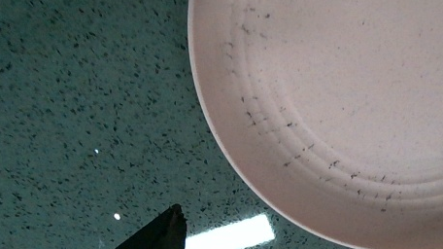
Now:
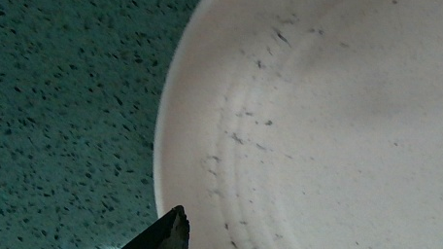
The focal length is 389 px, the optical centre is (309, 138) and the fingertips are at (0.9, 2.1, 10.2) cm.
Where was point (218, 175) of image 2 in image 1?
[233, 58]
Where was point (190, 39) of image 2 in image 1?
out of view
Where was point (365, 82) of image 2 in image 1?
out of view
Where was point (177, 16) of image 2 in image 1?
out of view
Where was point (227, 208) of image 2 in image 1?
[242, 85]
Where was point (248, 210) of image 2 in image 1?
[257, 87]
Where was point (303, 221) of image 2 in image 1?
[300, 93]
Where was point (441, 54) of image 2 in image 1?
out of view
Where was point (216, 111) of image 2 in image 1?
[228, 6]
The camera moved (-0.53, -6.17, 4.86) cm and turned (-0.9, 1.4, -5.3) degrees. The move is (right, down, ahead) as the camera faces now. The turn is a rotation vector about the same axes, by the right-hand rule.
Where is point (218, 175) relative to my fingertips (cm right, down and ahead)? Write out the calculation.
In image 1: (233, 58)
Lens distortion: small
Without the rotation = (233, 58) rotated by (0.9, -1.4, 5.3) degrees = (231, 44)
Parallax in y = 44 - 175 = -131 px
Pixels from centre = 44 - 138 = -94 px
Depth = (focal length * move down - pixels from centre * move ahead) / parallax = (389 * (-6.17) - (-94) * 4.86) / (-131) = (-2400.13 - (-456.84)) / (-131) = -1943.29 / (-131) = 14.8 cm
Right of the camera = (x - centre x) * depth / focal length = (218 - 309) * 14.8 / 389 = -3.5 cm
Down from the camera = (y - centre y) * depth / focal length = (175 - 138) * 14.8 / 389 = 1.4 cm
From the fingertips = (right, down, depth) - fingertips = (-3.5, 1.4, 14.8) - (0.9, 2.1, 10.2) = (-4.4, -0.7, 4.6) cm
Is that point where the fingertips would close? no
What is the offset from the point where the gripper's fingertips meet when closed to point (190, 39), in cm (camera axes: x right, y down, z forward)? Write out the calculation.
In image 1: out of view, so can't triangulate
Depth by eye ~ 11.2 cm
Right of the camera = (x - centre x) * depth / focal length = (190 - 309) * 11.2 / 389 = -3.4 cm
Down from the camera = (y - centre y) * depth / focal length = (39 - 138) * 11.2 / 389 = -2.9 cm
From the fingertips = (right, down, depth) - fingertips = (-3.4, -2.9, 11.2) - (0.9, 2.1, 10.2) = (-4.3, -5.0, 1.0) cm
Is that point where the fingertips would close? no
